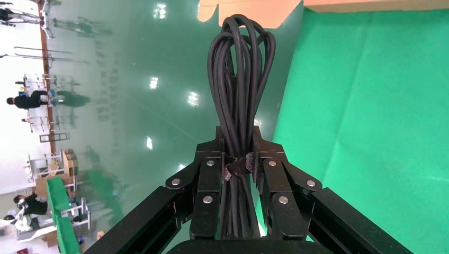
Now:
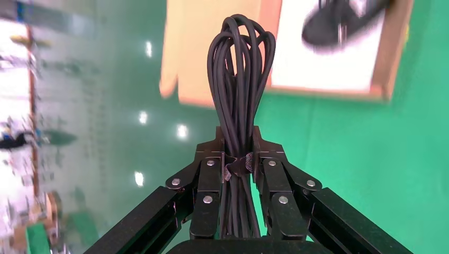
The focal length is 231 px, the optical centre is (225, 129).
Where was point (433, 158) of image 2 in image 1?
out of view
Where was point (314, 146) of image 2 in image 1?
[362, 66]
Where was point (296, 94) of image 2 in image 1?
[347, 12]
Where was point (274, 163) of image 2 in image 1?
on the gripper
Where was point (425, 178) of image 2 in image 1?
out of view
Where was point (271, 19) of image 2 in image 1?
out of view
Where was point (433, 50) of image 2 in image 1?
out of view
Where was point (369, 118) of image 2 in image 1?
[432, 29]
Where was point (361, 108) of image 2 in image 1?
[423, 19]
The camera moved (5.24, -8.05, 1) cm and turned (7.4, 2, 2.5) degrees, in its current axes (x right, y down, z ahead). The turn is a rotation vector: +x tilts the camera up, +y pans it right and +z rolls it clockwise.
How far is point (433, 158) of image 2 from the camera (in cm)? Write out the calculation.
Same point in image 1: out of view, so can't triangulate
Estimated depth ~ 25.1 cm
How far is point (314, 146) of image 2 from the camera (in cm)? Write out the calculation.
Same point in image 1: (362, 66)
Lens distortion: small
Without the rotation = (362, 66) rotated by (-7.4, -2, -2.5) degrees = (346, 93)
Shift in y = 93 - 146 = -53 px
Pixels from centre = 93 - 129 = -36 px
Depth = (focal length * move down - pixels from centre * move ahead) / shift = (231 * (-8.05) - (-36) * 1) / (-53) = (-1859.55 - (-36)) / (-53) = -1823.55 / (-53) = 34.4 cm
